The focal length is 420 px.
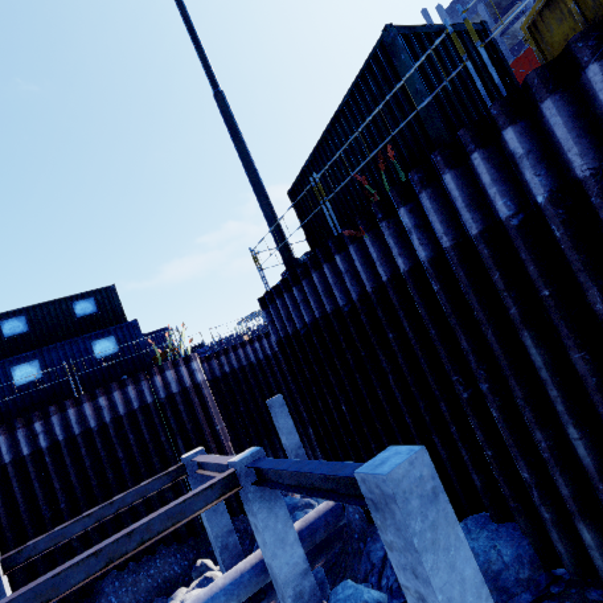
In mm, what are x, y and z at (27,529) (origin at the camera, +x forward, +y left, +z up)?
(14950, 8647, -7195)

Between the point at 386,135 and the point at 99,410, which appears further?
the point at 99,410

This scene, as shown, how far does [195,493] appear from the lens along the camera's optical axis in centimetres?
834

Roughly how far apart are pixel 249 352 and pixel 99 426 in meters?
8.70

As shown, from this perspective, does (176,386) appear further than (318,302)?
Yes

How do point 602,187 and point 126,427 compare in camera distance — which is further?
point 126,427

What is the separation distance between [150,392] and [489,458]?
46.8ft

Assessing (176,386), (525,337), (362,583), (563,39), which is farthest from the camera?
(176,386)

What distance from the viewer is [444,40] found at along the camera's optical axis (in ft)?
23.1

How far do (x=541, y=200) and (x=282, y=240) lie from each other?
743cm

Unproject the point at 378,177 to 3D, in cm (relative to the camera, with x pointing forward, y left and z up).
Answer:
(818, -157, 249)

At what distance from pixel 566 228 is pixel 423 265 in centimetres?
218

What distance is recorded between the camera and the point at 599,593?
5.36 meters

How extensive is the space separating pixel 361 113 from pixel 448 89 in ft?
5.93

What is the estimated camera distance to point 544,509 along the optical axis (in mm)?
5773

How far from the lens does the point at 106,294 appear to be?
22596 mm

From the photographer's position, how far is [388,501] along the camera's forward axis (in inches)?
175

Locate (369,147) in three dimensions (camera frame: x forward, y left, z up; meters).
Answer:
(8.17, -1.39, 3.10)

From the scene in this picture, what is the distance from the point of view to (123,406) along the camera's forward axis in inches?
670

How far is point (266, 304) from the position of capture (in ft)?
37.4

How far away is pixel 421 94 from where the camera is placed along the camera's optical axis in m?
6.47

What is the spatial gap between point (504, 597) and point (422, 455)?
326 centimetres

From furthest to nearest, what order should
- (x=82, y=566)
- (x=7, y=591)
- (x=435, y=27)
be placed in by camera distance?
(x=7, y=591) → (x=82, y=566) → (x=435, y=27)
